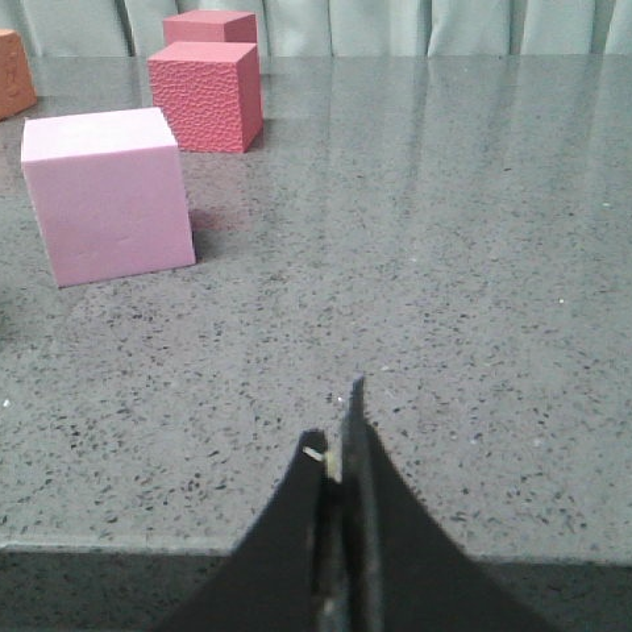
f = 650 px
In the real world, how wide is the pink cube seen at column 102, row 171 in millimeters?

roughly 61 millimeters

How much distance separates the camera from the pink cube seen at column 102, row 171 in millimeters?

That's 273 millimeters.

